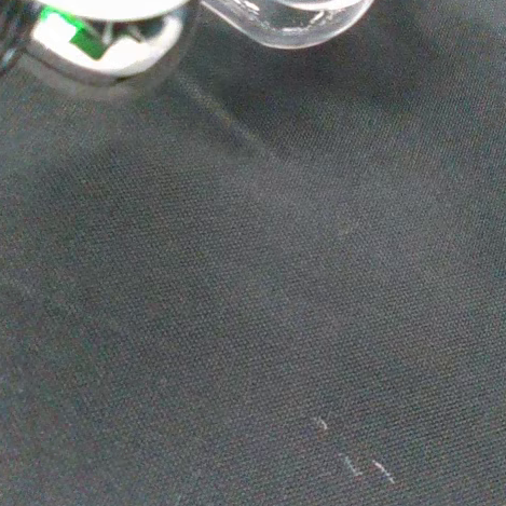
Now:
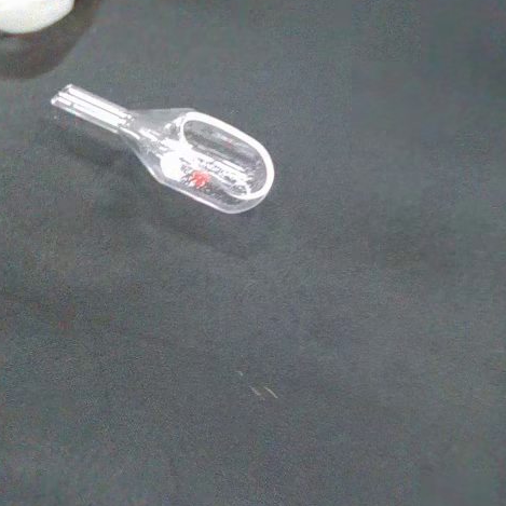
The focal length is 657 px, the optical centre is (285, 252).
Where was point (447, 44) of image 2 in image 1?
out of view
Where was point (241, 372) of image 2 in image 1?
[311, 415]
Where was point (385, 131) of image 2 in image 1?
out of view
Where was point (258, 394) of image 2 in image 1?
[343, 463]
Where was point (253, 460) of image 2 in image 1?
out of view
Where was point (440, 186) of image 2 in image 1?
out of view
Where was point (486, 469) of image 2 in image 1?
out of view
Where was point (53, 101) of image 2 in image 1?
out of view
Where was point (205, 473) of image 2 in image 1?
out of view
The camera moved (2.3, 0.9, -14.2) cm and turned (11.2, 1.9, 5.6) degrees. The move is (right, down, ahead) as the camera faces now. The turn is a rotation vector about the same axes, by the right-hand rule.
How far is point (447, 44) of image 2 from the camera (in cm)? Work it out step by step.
In image 1: out of view, so can't triangulate
Estimated depth ≈ 39.2 cm
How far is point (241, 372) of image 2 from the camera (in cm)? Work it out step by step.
In image 1: (311, 415)
Lens distortion: small
Corrected for the turn = (311, 415) rotated by (-11.2, -1.9, -5.6) degrees = (314, 557)
Disparity in y = 557 - 372 = 185 px
Pixels from centre = 557 - 252 = 305 px
Depth = (focal length * move down - pixels from centre * move ahead) / disparity = (657 * 0.9 - 305 * (-14.2)) / 185 = (591.3 - (-4331)) / 185 = 4922.3 / 185 = 26.6 cm
